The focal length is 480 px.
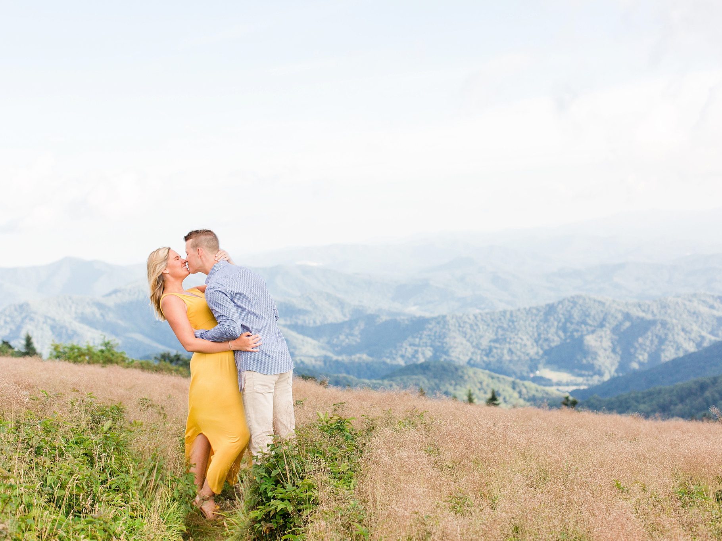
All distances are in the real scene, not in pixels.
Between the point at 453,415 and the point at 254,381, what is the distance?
3.34 metres

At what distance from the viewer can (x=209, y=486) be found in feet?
14.1

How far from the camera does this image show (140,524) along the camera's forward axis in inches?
131

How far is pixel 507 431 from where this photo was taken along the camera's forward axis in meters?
5.48

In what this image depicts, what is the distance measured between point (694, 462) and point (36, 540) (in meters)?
5.84

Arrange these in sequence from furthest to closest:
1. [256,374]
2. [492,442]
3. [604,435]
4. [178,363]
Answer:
[178,363] → [604,435] → [492,442] → [256,374]

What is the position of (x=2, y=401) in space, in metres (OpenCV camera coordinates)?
(-3.65, 1.33, 4.83)

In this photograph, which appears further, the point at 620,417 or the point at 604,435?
the point at 620,417

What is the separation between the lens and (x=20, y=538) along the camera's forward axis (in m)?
2.65

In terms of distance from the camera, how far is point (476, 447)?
15.3ft

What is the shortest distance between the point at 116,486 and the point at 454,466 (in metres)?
2.81

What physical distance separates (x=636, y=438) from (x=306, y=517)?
20.0 feet

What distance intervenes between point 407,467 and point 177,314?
7.62ft

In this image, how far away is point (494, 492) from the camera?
144 inches

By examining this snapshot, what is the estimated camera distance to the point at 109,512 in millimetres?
3201

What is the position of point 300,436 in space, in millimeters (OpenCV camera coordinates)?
(-560, 1535, 4451)

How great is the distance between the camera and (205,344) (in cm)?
411

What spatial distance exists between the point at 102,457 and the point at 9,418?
4.10 feet

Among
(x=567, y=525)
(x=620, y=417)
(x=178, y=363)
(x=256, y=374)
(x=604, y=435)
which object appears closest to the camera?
(x=567, y=525)

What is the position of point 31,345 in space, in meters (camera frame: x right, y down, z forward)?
(-25.71, 5.90, 37.11)

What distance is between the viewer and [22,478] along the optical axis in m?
3.29

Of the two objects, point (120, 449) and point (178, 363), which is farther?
point (178, 363)

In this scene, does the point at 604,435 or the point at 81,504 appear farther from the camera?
the point at 604,435
